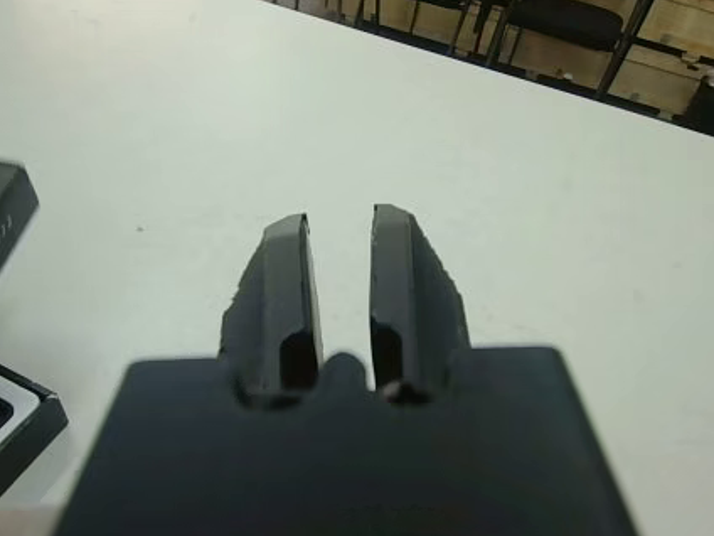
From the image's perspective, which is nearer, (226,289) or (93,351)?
(93,351)

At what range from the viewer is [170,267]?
0.276m

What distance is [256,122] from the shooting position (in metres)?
0.409

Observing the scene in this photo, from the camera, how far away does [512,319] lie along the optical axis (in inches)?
11.13

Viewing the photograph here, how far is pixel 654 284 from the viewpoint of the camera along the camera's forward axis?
326 mm

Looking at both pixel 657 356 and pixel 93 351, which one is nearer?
pixel 93 351

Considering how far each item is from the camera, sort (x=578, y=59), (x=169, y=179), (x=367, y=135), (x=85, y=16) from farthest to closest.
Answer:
(x=578, y=59) → (x=85, y=16) → (x=367, y=135) → (x=169, y=179)

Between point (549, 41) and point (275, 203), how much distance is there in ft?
7.983

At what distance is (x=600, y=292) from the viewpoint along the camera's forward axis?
31.2cm

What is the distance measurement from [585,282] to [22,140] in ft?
1.279

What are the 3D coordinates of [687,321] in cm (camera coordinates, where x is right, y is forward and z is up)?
(20.1, 30.6, -3.2)

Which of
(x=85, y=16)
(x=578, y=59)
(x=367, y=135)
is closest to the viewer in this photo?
(x=367, y=135)

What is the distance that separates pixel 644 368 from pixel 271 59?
435 mm

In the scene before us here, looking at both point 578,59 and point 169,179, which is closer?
point 169,179

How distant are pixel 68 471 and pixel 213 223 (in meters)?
0.158

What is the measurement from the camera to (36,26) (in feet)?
1.621

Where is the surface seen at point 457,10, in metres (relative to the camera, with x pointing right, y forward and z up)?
(0.481, 2.340, 1.234)

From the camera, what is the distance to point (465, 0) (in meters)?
2.122

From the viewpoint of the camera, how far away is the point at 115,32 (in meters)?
0.509

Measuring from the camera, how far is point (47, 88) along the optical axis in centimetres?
40.1

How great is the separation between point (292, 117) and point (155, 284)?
21.6 centimetres

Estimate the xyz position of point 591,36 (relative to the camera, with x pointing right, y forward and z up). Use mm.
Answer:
(960, 1997, 946)

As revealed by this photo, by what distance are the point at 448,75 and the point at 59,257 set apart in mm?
427
